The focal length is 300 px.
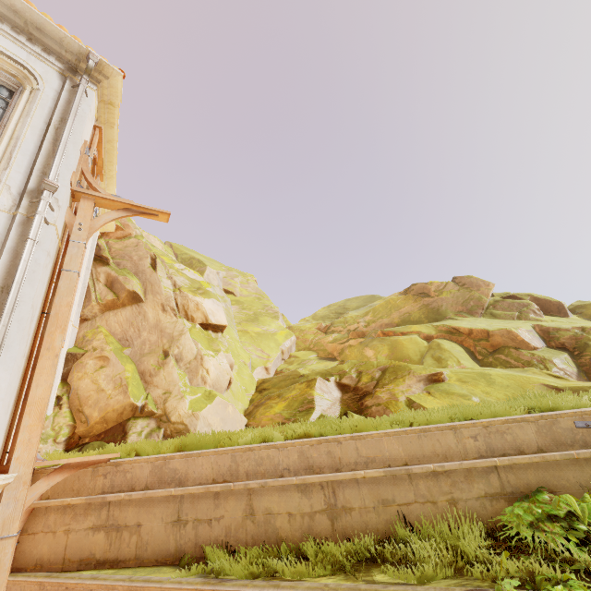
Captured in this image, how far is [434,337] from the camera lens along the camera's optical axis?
13109 mm

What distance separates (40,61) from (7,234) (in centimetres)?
426

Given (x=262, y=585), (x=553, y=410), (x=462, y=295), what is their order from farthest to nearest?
(x=462, y=295), (x=553, y=410), (x=262, y=585)

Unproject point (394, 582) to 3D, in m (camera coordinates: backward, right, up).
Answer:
(-3.48, 1.17, -3.38)

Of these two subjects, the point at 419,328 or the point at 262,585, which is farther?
the point at 419,328

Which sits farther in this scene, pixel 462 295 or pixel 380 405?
pixel 462 295

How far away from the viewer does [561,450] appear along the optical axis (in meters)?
4.44

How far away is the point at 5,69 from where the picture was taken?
580 cm

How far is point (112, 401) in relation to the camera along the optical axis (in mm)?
7973

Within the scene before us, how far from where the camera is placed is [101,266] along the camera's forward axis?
1090cm

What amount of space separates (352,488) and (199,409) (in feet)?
16.5

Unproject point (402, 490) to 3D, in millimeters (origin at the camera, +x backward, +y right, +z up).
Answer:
(-4594, 1658, -3036)

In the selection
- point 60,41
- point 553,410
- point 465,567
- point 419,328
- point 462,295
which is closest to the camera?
point 465,567

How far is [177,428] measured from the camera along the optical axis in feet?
26.2

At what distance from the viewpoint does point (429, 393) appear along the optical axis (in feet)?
27.7

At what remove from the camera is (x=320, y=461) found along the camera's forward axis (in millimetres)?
4949

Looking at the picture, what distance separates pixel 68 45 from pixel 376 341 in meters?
14.1

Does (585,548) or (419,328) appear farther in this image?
(419,328)

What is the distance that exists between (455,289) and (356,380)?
1057 centimetres

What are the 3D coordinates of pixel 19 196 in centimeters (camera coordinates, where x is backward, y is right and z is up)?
(-507, -473, 170)

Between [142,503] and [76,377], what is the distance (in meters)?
5.11

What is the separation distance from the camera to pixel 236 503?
492 centimetres

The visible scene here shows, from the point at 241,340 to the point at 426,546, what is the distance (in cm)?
1195
